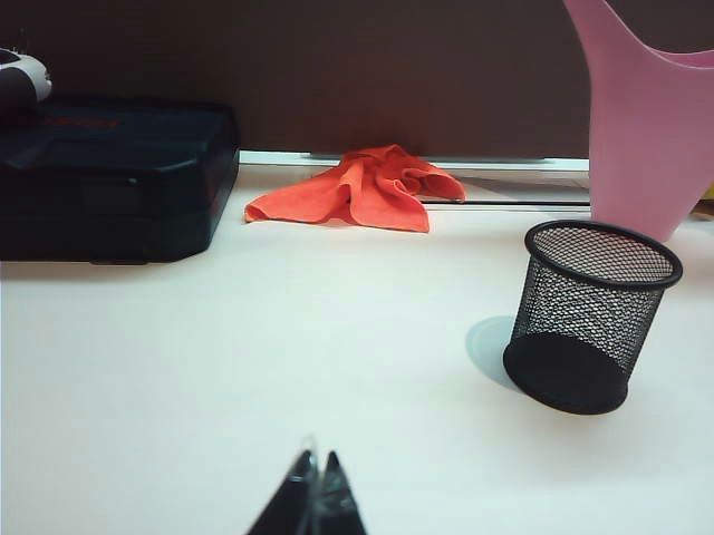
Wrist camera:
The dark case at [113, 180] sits 39.6 cm from the gripper's fingertips.
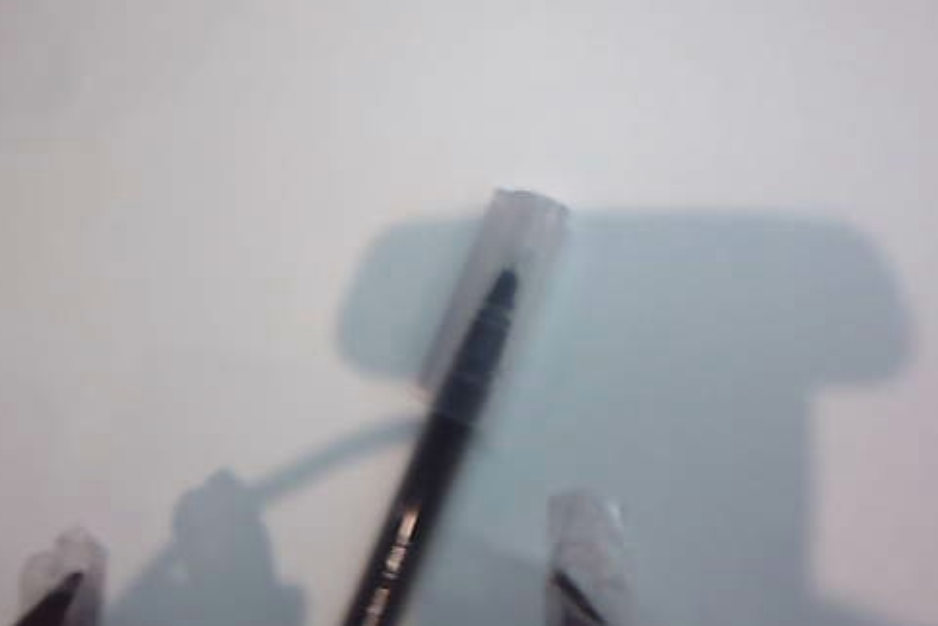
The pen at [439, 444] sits 4.4 cm from the gripper's fingertips.
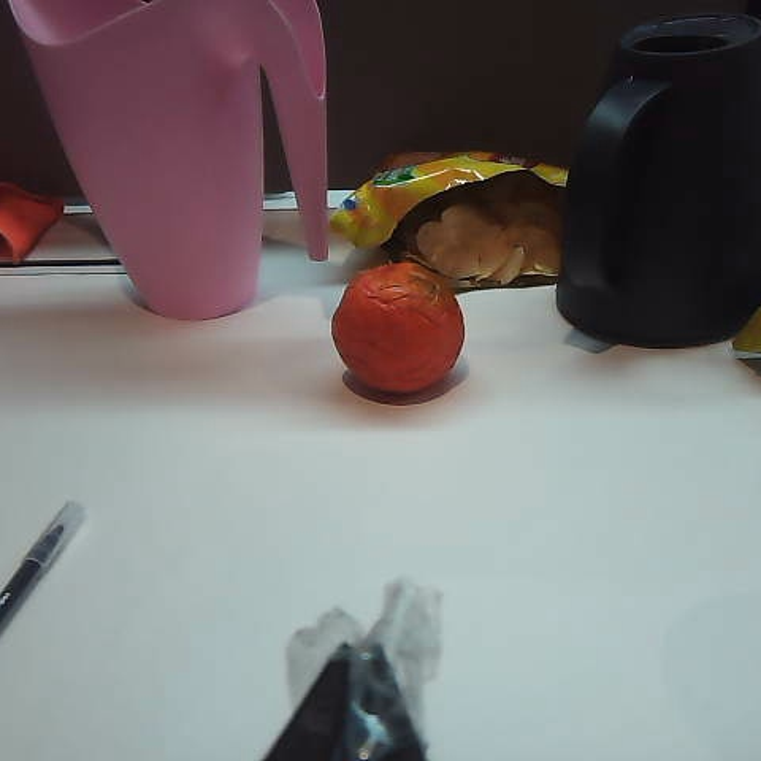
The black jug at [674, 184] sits 36.3 cm from the gripper's fingertips.
